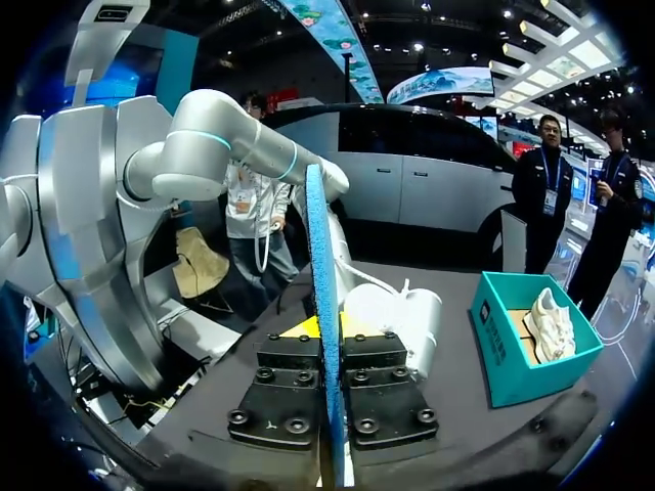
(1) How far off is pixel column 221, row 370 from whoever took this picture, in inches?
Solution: 14.8 in, roughly.
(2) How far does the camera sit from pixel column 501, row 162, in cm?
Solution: Roughly 189.6 cm from the viewpoint.
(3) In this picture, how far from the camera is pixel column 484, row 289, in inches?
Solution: Depth: 18.9 in.
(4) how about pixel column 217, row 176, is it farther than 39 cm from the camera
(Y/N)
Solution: N
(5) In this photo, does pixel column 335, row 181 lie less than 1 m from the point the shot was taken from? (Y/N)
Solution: Y
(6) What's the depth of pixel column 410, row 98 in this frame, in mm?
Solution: Roughly 4427 mm from the viewpoint.
